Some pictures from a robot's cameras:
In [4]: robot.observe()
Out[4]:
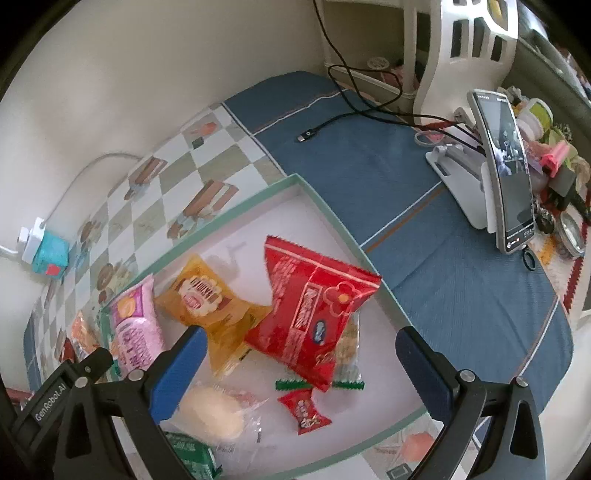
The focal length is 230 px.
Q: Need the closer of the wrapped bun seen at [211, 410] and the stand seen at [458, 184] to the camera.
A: the wrapped bun
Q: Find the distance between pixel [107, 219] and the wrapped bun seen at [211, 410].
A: 0.376 m
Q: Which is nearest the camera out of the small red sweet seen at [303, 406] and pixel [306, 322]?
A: pixel [306, 322]
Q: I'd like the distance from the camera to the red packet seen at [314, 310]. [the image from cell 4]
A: 0.119 m
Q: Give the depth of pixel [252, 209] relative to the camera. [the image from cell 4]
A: 0.213 m
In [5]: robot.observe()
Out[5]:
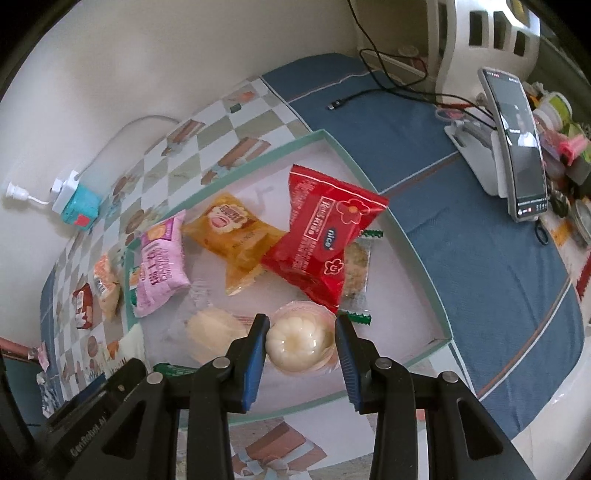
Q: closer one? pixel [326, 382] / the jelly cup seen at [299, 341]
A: the jelly cup seen at [299, 341]
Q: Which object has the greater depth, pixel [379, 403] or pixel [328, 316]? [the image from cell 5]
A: pixel [328, 316]
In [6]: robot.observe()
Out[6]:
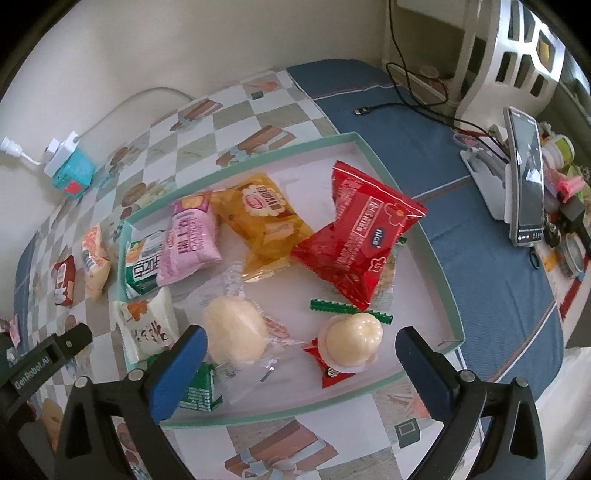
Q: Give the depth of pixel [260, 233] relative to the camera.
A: 0.164 m
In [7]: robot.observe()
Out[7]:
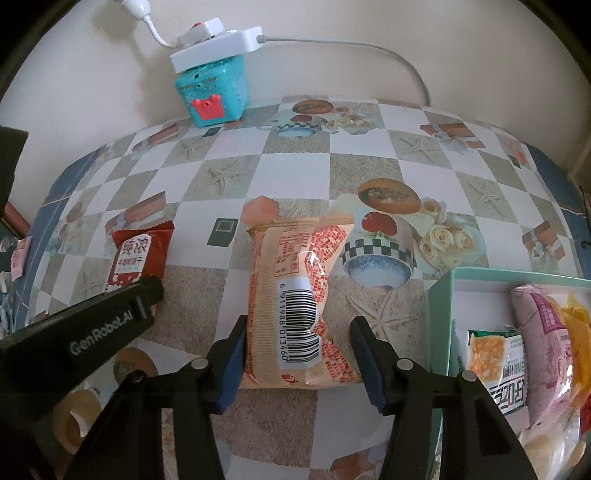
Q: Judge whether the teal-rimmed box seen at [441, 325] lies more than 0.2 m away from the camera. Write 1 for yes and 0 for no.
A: 0
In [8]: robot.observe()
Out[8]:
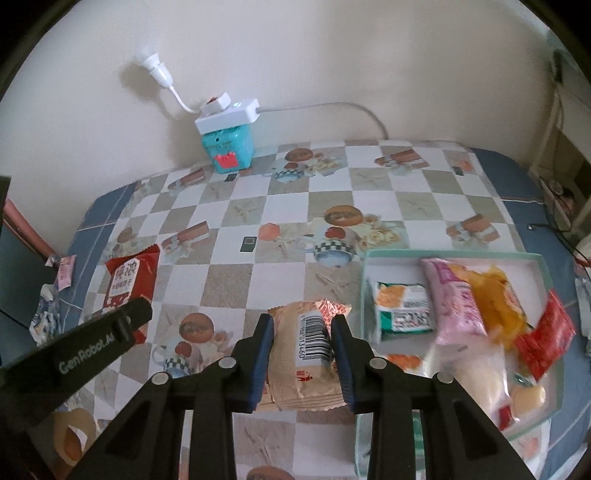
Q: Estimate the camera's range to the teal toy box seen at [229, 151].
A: 0.354 m
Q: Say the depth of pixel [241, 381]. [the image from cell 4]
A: 0.172 m
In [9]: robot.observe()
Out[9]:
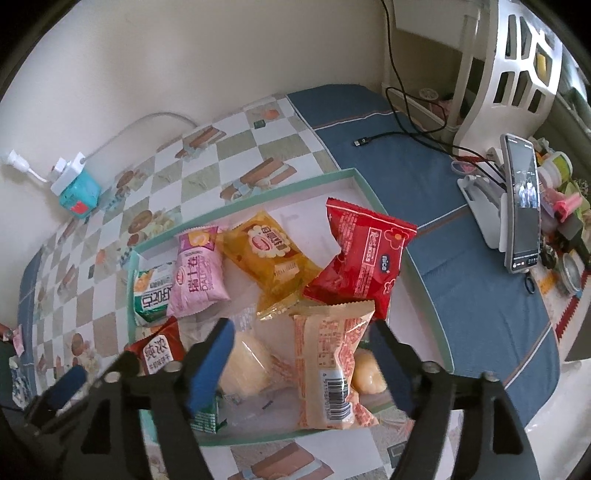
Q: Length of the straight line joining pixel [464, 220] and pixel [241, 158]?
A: 0.318 m
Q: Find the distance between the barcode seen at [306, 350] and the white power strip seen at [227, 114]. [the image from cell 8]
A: 0.364 m
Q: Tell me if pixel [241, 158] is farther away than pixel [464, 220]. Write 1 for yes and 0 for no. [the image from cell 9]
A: 1
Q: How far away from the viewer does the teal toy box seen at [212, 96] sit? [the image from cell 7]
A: 0.205 m
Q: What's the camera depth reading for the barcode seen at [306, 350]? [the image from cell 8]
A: 0.098 m
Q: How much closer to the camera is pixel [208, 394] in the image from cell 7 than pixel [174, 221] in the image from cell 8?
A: 0.297 m
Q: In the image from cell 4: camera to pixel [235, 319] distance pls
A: 0.151 m
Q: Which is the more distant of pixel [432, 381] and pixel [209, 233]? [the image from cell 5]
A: pixel [209, 233]
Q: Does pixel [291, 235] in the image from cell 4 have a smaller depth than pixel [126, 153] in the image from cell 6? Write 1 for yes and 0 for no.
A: 1
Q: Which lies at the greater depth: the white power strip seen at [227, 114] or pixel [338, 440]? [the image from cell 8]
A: the white power strip seen at [227, 114]
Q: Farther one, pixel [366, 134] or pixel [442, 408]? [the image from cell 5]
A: pixel [366, 134]
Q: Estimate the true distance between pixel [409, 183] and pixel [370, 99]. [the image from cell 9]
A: 0.241 m
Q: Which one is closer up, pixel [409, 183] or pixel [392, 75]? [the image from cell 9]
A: pixel [409, 183]
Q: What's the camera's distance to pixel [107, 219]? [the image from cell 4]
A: 0.297 m
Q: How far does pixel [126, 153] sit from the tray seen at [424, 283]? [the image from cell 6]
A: 0.527 m
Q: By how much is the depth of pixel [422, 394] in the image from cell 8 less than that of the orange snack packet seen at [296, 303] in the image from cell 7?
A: 0.031 m
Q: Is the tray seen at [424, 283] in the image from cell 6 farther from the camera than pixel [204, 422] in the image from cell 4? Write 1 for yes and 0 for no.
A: 1
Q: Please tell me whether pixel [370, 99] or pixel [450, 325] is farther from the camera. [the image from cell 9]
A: pixel [370, 99]
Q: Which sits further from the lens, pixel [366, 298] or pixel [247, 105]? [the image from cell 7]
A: pixel [247, 105]
